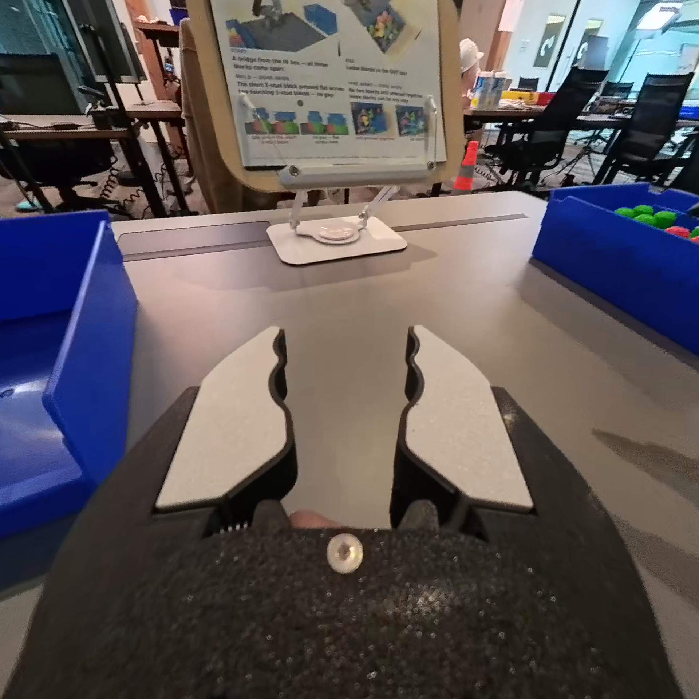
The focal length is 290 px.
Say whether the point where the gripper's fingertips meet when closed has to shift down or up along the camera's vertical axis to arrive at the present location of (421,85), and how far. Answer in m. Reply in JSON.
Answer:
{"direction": "up", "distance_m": 0.345}

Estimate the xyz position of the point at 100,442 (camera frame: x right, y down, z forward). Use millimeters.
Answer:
(-155, 58, 183)

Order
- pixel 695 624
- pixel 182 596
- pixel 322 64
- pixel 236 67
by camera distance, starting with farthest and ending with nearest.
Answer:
pixel 322 64, pixel 236 67, pixel 695 624, pixel 182 596

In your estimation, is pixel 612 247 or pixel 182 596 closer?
pixel 182 596

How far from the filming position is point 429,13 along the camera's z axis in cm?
37.9

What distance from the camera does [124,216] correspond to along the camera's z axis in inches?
91.99

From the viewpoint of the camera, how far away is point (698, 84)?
13.822ft

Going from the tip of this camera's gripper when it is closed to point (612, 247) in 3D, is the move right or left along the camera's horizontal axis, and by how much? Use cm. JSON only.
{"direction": "right", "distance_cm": 34.4}

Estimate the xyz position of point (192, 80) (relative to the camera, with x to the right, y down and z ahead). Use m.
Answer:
(-0.625, -1.072, 1.169)

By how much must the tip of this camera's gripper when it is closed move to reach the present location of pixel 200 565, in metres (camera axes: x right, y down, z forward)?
(-0.023, 0.044, -0.096)

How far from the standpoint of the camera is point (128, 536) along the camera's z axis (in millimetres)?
55

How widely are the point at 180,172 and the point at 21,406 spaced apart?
4063 millimetres

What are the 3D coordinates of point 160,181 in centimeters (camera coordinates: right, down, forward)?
(-135.6, -120.2, 209.8)

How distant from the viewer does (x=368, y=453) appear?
9.16 inches

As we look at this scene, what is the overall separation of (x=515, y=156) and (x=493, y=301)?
2.98 meters

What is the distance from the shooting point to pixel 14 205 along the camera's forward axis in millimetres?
2539

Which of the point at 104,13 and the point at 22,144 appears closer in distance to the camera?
the point at 104,13

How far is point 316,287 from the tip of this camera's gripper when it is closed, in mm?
284

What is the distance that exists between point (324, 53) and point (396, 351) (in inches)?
14.29

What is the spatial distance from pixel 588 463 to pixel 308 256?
0.42 metres

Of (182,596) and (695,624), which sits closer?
(182,596)

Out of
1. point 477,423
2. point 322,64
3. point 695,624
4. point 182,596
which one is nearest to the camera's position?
point 182,596

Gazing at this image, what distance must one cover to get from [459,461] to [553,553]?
22 mm

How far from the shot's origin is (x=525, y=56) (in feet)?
15.12

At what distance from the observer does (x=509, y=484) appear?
0.208 feet

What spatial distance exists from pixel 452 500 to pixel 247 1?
493mm

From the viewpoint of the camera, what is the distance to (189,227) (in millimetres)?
547
